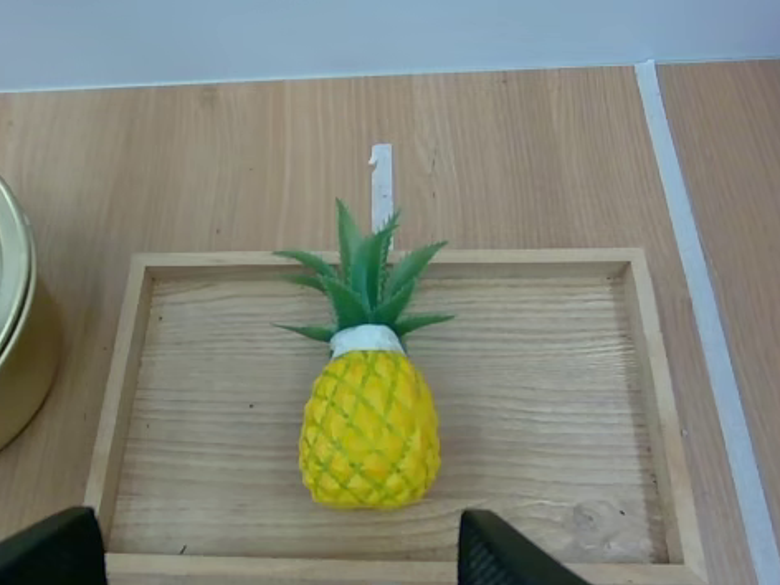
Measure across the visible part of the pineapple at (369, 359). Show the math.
True span ~ 11.8 cm
Opposite edges: (358, 228), (383, 508)
Span in the image = sqrt((383 - 358)**2 + (508 - 228)**2) = 281 px
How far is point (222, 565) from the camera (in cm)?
26.6
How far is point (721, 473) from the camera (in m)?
0.290
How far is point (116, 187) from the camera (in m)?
0.384
